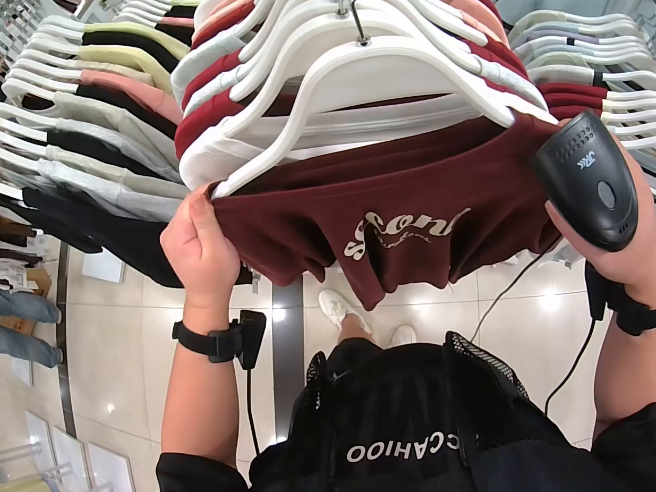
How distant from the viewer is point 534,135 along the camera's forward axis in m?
0.179

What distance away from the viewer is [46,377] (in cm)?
144.9

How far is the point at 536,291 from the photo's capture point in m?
1.270

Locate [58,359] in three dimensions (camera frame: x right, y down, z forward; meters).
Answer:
(-1.648, 0.667, 1.390)

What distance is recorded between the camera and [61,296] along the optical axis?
156.4 centimetres

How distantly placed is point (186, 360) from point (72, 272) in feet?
6.306

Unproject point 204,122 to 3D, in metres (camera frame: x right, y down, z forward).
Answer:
(-0.104, -0.107, 0.250)

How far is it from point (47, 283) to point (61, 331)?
347mm

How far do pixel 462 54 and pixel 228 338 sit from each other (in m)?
0.356

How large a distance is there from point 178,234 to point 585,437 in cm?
52.2

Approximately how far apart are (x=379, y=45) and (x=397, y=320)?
125.7 centimetres

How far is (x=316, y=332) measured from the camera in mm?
1365

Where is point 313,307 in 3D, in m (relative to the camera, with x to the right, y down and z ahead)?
(-0.061, 0.267, 1.393)

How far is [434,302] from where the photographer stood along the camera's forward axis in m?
1.334

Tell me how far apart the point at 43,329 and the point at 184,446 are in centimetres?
216.4

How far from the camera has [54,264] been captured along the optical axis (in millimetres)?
1618

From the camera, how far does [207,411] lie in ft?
1.013

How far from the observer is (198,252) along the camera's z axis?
28.6cm
